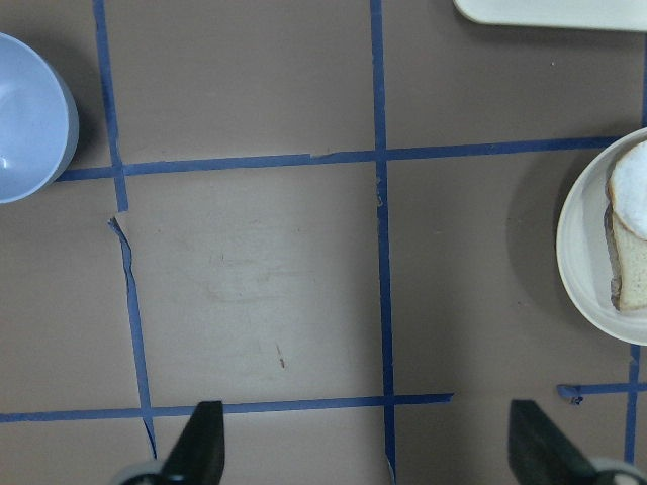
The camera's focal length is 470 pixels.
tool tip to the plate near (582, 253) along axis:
0.278 meters.
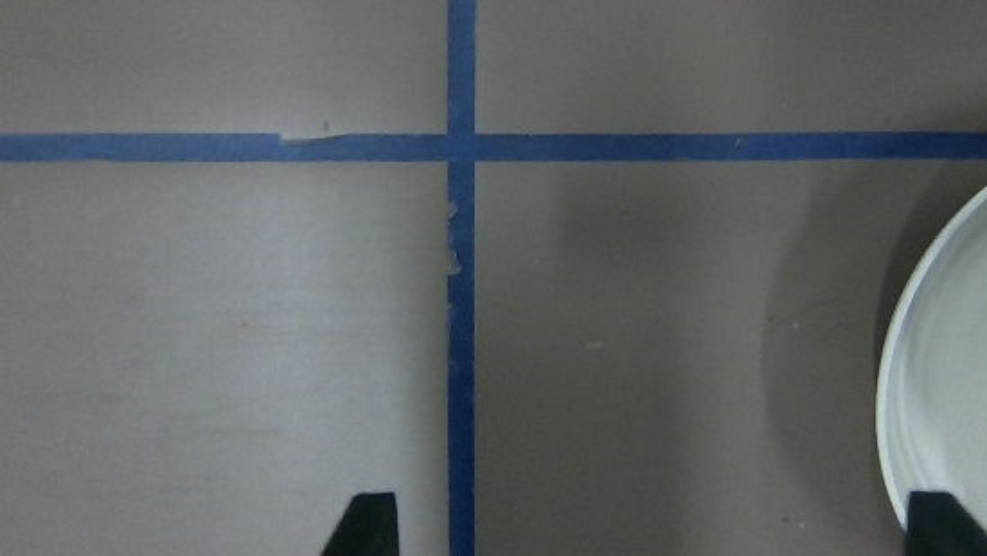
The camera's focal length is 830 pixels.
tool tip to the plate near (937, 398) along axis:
0.156 meters.
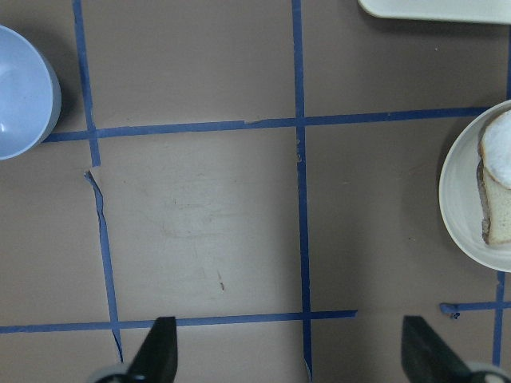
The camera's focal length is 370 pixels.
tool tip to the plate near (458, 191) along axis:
0.277 meters.
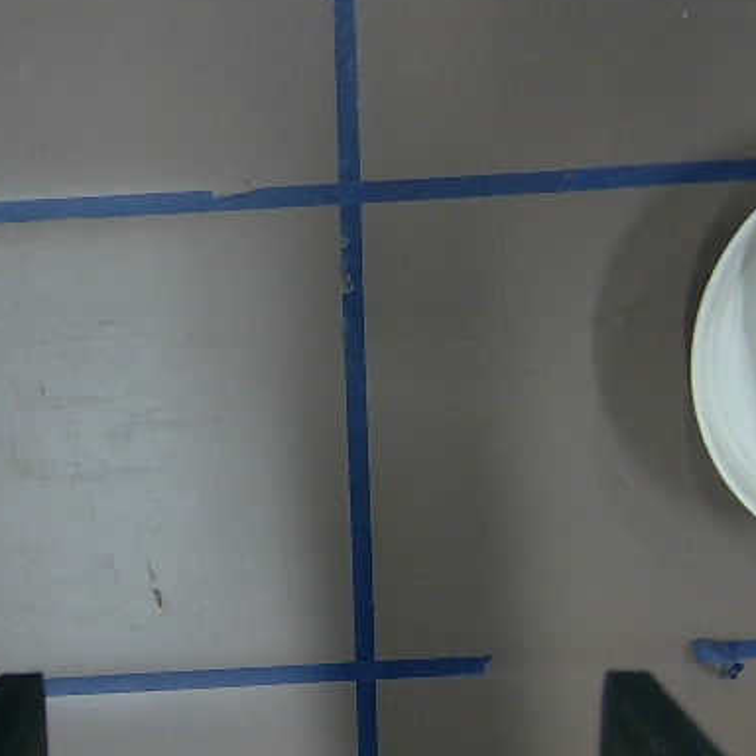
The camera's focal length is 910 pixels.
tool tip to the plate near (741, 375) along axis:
0.278 meters.
